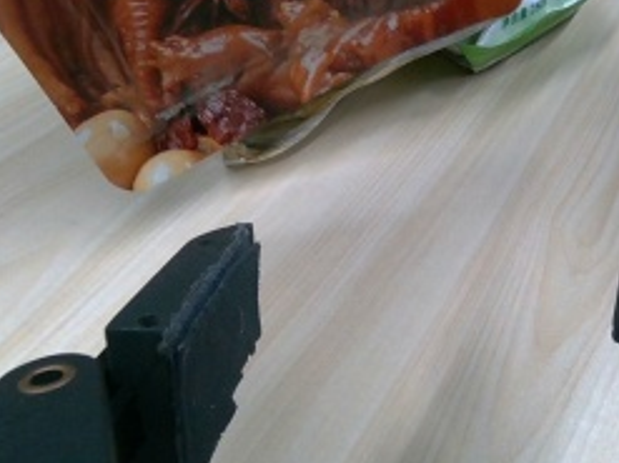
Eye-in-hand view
distance between the surface at [179, 183] and the surface at [6, 414] (centimetres): 17.3
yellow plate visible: nope
Euclidean the surface at [76, 326]–the pouch at pixel [259, 26] (centimetres): 11.6
